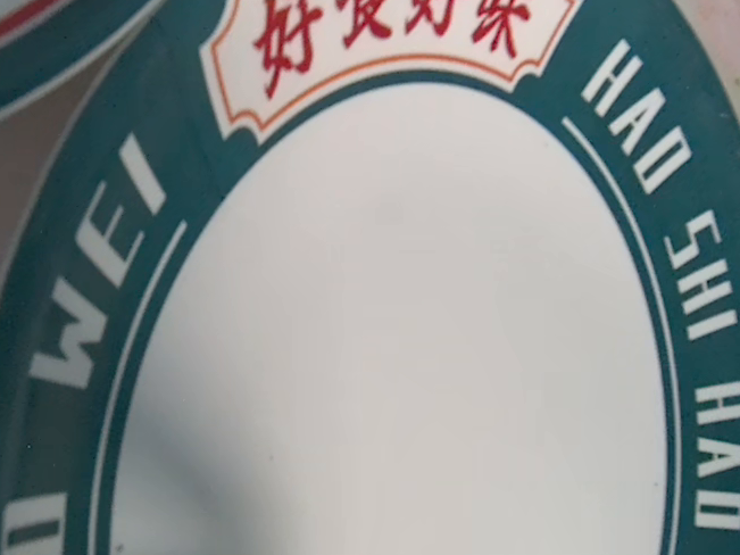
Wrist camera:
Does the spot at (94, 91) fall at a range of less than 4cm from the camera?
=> no
